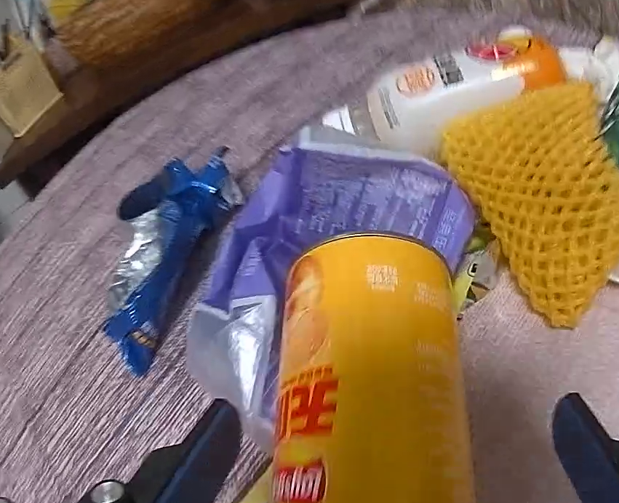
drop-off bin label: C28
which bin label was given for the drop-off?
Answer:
C28
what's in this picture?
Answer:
A yellow can stands close to the camera, with a crumpled purple wrapper, a blue wrapper, a white bottle lying on its side and a yellow foam net behind it.
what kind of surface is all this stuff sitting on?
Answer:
It's on a pale, pinkish-grey surface with a streaky wood-grain look.
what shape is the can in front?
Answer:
a cylinder
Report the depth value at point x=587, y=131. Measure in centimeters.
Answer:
14.2 centimetres.
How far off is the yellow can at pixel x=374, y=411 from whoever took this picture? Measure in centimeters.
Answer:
11.4 centimetres.
